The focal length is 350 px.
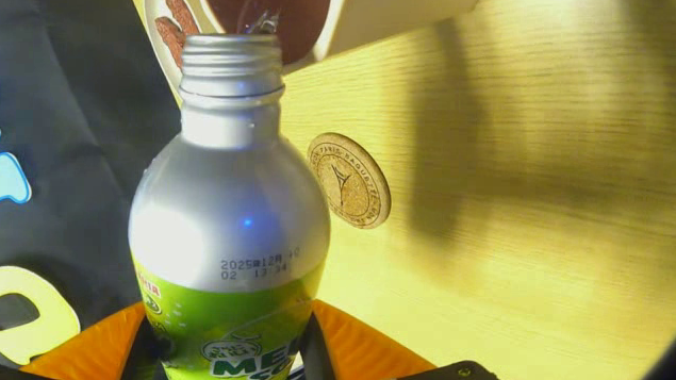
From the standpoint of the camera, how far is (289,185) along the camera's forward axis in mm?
91

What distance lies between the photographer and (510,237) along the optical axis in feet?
0.79

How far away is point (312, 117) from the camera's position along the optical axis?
0.34 metres

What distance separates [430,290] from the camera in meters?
0.35

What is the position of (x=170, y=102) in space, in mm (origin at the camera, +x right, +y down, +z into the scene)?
(-315, -195, 595)

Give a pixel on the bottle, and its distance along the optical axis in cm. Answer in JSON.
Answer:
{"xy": [229, 227], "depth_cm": 8.1}

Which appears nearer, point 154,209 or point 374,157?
point 154,209

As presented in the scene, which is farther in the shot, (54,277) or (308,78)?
(54,277)

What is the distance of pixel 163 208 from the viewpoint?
80 mm

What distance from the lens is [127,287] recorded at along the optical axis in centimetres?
61.5

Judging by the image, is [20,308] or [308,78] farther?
[20,308]

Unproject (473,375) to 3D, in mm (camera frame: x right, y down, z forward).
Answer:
(45, 61, 83)

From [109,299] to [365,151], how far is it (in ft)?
2.15

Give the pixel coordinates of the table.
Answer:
(582, 195)

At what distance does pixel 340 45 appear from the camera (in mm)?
106

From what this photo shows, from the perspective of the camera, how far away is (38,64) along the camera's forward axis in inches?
16.71

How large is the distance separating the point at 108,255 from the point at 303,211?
0.67 m

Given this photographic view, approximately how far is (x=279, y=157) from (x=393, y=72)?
0.593ft

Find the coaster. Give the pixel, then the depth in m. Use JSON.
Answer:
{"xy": [349, 180], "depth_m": 0.347}

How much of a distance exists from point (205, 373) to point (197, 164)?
0.09m
